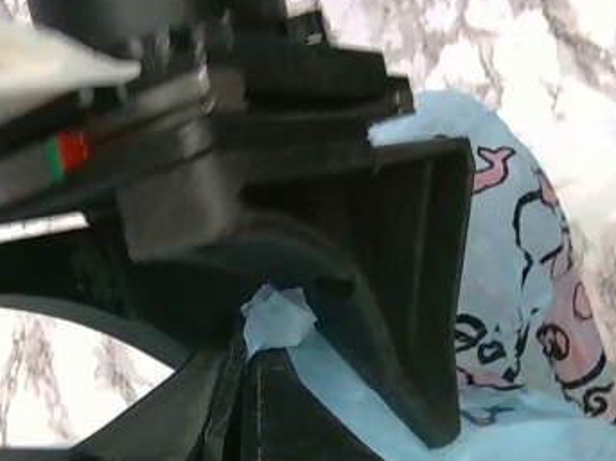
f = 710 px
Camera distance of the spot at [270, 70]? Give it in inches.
4.9
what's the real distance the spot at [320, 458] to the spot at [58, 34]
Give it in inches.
4.1
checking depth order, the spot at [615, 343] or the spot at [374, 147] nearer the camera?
spot at [374, 147]
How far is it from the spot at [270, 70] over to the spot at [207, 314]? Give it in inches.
3.1
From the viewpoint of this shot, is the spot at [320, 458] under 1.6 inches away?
No
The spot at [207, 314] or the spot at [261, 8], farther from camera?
spot at [207, 314]
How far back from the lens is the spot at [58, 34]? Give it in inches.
5.5
